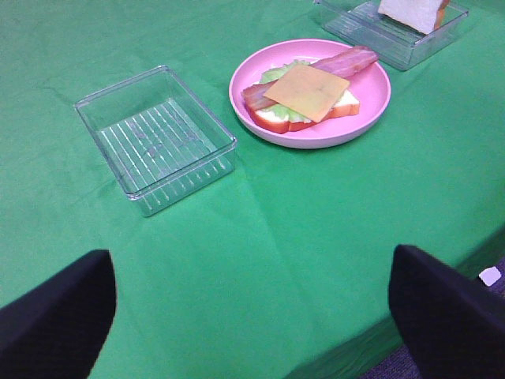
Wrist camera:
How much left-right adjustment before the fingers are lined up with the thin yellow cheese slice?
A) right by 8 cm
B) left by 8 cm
A
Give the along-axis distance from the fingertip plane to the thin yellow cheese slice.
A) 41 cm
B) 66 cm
A
